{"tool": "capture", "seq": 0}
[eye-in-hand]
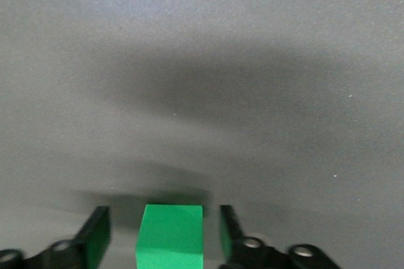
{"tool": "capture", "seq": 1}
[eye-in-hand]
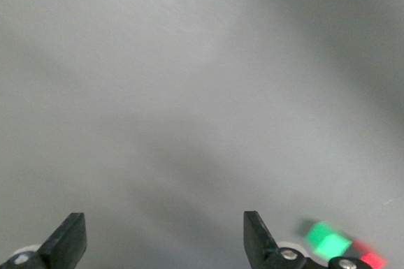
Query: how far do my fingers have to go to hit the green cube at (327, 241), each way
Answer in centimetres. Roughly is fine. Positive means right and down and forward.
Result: (24, 14, 25)
